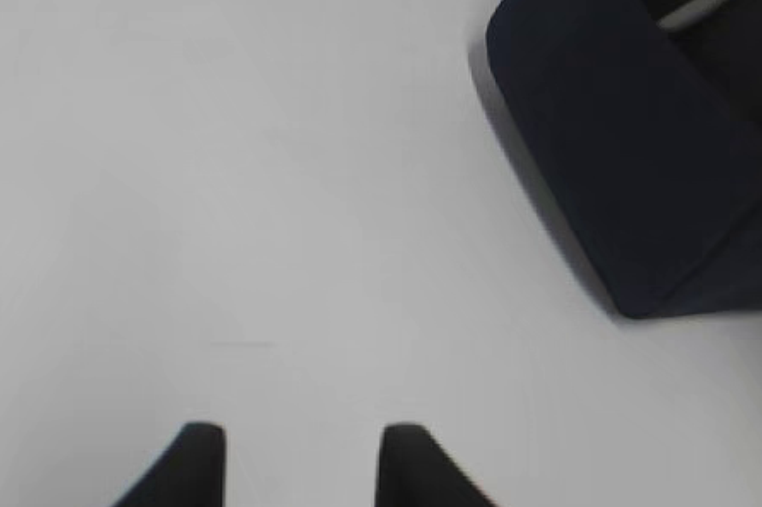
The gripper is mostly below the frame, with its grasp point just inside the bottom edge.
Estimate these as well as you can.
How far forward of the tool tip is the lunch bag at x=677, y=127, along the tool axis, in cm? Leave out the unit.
29.7
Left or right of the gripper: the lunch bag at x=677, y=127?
right
